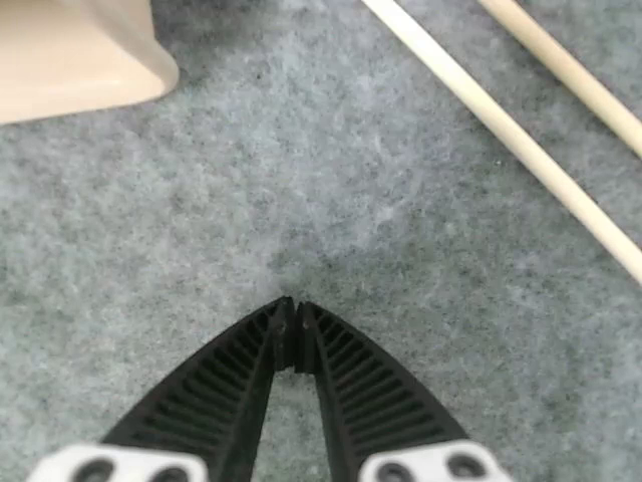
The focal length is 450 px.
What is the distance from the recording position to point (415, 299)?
14.7 cm

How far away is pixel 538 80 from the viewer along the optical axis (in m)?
0.142

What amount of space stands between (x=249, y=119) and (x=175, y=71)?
1.09 inches

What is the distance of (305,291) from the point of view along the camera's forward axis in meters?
0.148

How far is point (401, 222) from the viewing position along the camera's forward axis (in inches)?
5.77

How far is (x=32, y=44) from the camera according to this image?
145mm

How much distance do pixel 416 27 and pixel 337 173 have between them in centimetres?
5.1

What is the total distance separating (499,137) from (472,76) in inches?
0.81

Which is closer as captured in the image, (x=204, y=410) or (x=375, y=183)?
(x=204, y=410)

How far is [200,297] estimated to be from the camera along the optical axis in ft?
0.492

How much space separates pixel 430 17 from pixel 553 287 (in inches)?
3.68

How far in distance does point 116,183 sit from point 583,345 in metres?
0.160

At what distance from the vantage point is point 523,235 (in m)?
0.146

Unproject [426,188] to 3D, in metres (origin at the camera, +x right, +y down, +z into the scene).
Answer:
(0.035, -0.016, 0.146)

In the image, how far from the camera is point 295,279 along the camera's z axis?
0.148 m

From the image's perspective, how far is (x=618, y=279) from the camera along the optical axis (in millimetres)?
145

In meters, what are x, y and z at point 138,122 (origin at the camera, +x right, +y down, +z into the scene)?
(-0.059, -0.038, 0.149)

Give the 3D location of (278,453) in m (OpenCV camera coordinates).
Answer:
(-0.013, 0.070, 0.149)

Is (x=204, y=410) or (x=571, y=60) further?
(x=571, y=60)

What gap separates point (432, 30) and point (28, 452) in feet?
0.630

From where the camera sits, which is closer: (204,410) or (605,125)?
(204,410)
